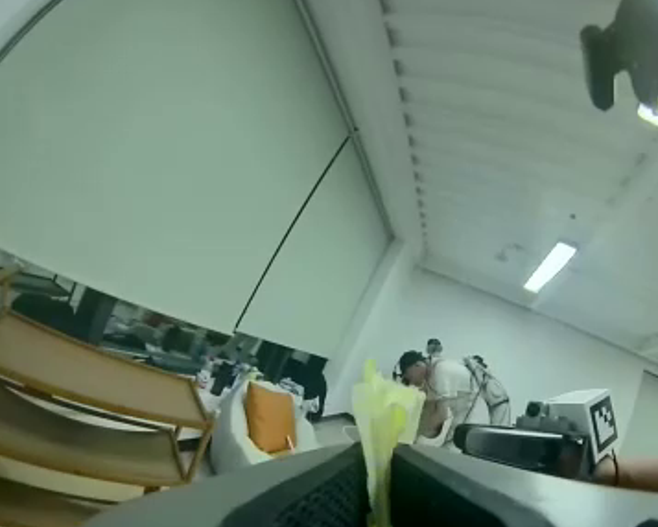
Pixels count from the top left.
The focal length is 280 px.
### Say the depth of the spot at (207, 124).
roughly 131.1 cm

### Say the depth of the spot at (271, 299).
roughly 208.7 cm

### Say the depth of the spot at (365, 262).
roughly 323.2 cm

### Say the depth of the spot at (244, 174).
roughly 159.4 cm

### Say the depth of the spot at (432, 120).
roughly 214.4 cm

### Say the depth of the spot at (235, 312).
roughly 182.0 cm

